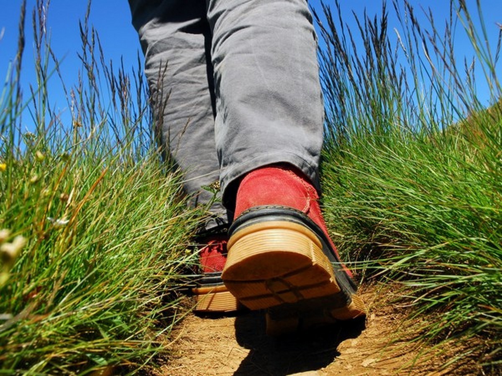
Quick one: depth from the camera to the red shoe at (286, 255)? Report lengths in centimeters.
~58.4 centimeters

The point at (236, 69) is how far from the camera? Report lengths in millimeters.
~694 millimeters

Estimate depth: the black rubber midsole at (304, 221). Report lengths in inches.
~24.7 inches

